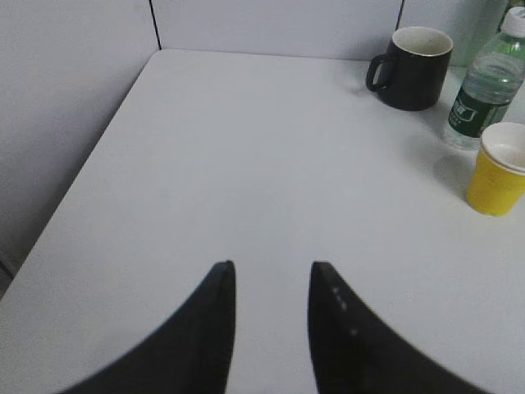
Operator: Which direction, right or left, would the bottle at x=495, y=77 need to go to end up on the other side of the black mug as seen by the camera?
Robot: left
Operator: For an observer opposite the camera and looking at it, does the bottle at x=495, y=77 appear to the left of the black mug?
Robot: yes
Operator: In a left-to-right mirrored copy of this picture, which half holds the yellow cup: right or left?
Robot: left
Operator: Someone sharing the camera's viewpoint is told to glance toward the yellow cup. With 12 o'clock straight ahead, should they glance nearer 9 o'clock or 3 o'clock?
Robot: 3 o'clock
